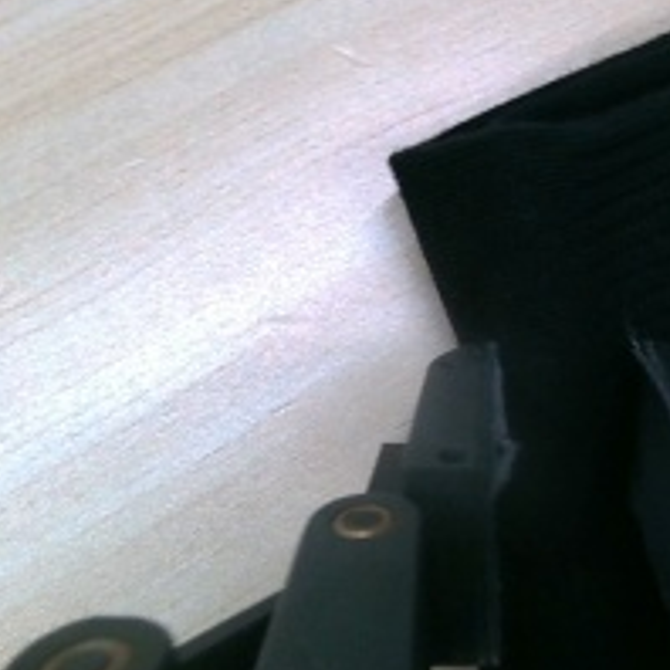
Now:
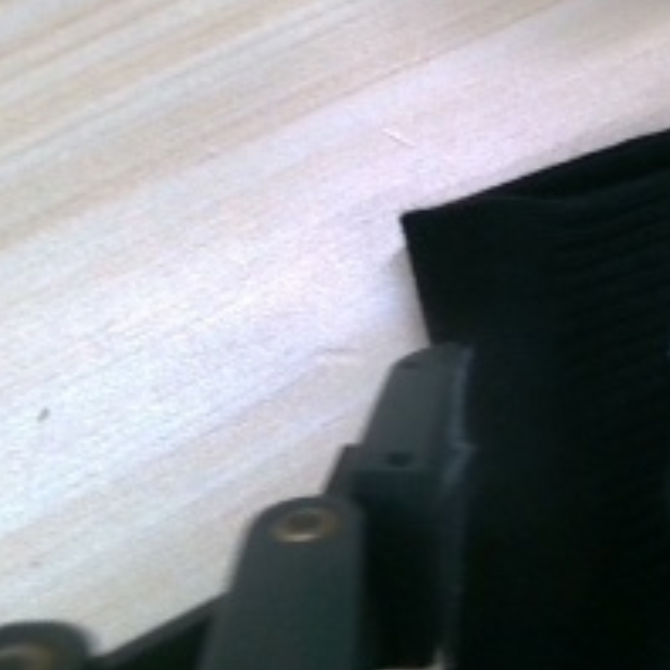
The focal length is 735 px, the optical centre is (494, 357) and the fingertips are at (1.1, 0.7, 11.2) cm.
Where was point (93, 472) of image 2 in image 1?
out of view
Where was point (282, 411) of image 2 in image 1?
[221, 395]
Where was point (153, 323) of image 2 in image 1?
[56, 293]
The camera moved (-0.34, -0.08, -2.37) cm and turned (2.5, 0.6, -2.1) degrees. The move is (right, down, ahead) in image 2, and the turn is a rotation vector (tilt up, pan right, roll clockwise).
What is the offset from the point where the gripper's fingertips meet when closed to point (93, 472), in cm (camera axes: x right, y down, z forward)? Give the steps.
Same point in image 1: out of view, so can't triangulate
Estimated depth ≈ 12.4 cm
Right of the camera = (x - centre x) × depth / focal length = (93 - 494) × 12.4 / 735 = -6.8 cm
Down from the camera = (y - centre y) × depth / focal length = (472 - 357) × 12.4 / 735 = 1.9 cm
Offset = (right, down, depth) - fingertips = (-6.8, 1.9, 12.4) - (1.1, 0.7, 11.2) = (-7.9, 1.2, 1.2) cm
Between the fingers? no
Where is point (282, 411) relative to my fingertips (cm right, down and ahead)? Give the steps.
Same point in image 1: (221, 395)
Lens distortion: small
Corrected for the turn = (221, 395) rotated by (-2.5, -0.6, 2.1) degrees = (210, 417)
Disparity in x = 210 - 282 = -72 px
Pixels from centre = 210 - 494 = -284 px
Depth = (focal length × move right - pixels from centre × move ahead) / disparity = (735 × (-0.34) - (-284) × (-2.37)) / (-72) = (-249.9 - 673.08) / (-72) = -922.98 / (-72) = 12.8 cm
Right of the camera = (x - centre x) × depth / focal length = (282 - 494) × 12.8 / 735 = -3.7 cm
Down from the camera = (y - centre y) × depth / focal length = (411 - 357) × 12.8 / 735 = 0.9 cm
Offset = (right, down, depth) - fingertips = (-3.7, 0.9, 12.8) - (1.1, 0.7, 11.2) = (-4.8, 0.2, 1.6) cm
Between the fingers? maybe
